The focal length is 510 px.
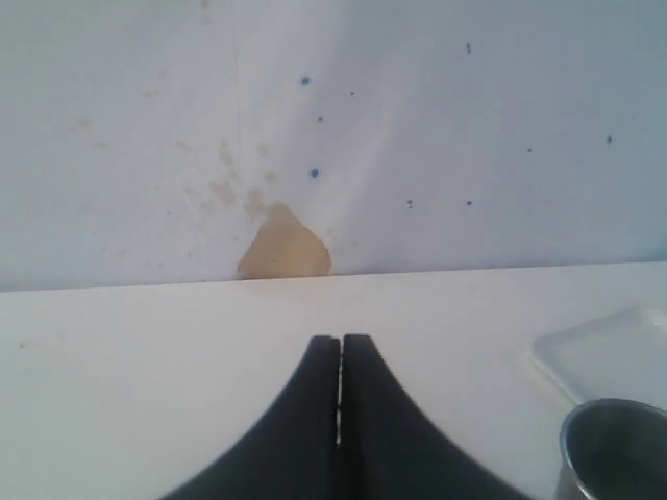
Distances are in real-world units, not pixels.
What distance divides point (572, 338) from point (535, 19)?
33.6cm

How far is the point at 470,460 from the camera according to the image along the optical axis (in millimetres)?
68

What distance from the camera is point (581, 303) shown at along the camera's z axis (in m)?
0.609

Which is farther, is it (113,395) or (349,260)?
(349,260)

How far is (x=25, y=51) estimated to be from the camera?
1.697ft

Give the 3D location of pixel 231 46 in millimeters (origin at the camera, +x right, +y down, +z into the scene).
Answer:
(-104, -186, 531)

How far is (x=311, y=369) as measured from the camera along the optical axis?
0.096 m

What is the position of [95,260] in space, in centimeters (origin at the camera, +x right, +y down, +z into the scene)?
(-28.9, 4.2, 62.9)

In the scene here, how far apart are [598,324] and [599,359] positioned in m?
0.059

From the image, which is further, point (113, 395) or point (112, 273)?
point (112, 273)

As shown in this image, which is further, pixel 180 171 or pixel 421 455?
pixel 180 171

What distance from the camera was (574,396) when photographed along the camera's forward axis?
472 mm

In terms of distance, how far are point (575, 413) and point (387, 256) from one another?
14.42 inches

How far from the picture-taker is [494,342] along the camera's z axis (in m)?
0.547

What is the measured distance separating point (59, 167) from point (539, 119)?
540 millimetres

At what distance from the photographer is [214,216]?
2.019ft

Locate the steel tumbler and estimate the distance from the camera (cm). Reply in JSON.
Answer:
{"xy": [616, 451], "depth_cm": 32.2}

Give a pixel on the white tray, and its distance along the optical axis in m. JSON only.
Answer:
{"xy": [604, 351], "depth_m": 0.530}

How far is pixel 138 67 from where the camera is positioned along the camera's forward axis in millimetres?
533
